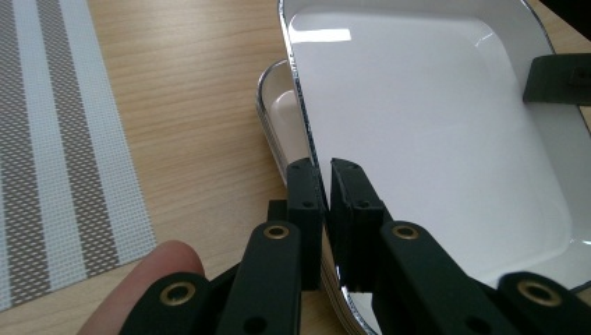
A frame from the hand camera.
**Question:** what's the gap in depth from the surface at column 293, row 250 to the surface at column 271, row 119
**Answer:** Roughly 83mm.

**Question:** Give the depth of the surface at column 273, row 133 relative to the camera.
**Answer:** It's 143mm away.

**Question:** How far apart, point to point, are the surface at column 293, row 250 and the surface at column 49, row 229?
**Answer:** Roughly 112mm in a straight line.

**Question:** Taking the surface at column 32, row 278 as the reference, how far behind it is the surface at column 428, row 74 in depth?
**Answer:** The gap is 55mm.

